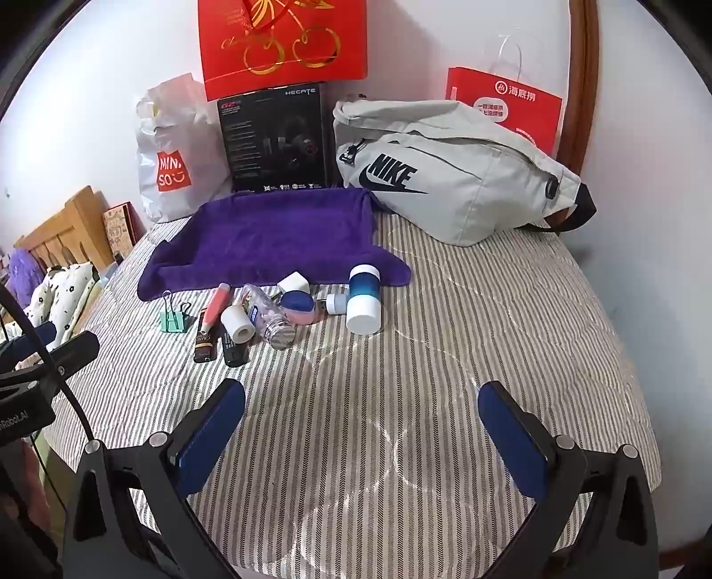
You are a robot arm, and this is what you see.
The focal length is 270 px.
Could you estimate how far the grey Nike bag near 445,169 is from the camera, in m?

Somewhere near 0.33 m.

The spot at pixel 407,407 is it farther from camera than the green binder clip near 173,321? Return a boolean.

False

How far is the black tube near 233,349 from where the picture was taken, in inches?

Somewhere near 10 in.

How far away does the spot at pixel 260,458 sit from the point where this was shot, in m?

About 0.20 m from the camera.

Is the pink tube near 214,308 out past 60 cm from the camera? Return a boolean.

False

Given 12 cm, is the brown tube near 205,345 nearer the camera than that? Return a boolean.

False

